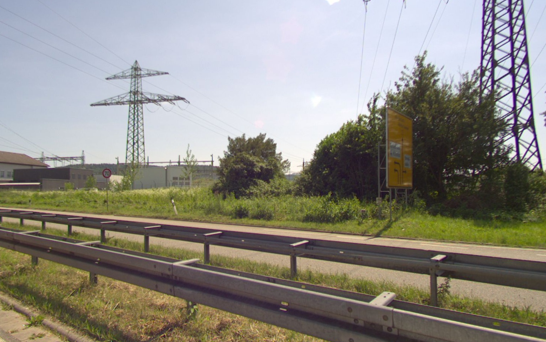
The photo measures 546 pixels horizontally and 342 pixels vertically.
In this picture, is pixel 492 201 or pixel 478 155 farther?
pixel 478 155

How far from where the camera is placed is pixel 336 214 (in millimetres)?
17570

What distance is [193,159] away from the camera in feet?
121

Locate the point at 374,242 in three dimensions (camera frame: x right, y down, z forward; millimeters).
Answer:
(3472, 2387, 13306)

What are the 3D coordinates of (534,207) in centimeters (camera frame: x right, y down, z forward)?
(1278, 177, 1987)

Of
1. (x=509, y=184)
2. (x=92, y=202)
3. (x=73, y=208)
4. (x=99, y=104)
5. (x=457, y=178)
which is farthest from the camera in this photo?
(x=99, y=104)

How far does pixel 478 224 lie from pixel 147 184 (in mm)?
36606

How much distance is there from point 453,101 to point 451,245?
13544mm

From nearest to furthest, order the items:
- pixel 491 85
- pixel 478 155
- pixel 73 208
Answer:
pixel 478 155 → pixel 491 85 → pixel 73 208

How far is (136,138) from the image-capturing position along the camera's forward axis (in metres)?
62.8

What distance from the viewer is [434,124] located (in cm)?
2240

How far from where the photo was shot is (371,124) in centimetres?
2468

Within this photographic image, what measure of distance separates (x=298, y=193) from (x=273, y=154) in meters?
8.54

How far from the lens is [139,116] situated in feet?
214

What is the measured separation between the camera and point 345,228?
16379 millimetres

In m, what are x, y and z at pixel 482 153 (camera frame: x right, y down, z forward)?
(11.71, -0.93, 22.55)

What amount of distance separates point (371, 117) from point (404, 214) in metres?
10.4

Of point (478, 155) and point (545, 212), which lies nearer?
point (545, 212)

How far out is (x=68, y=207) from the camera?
3297 cm

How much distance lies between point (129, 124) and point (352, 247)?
198ft

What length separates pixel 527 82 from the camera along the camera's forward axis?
27113mm

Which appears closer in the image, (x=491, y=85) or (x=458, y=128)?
(x=458, y=128)

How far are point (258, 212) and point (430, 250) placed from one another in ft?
34.0
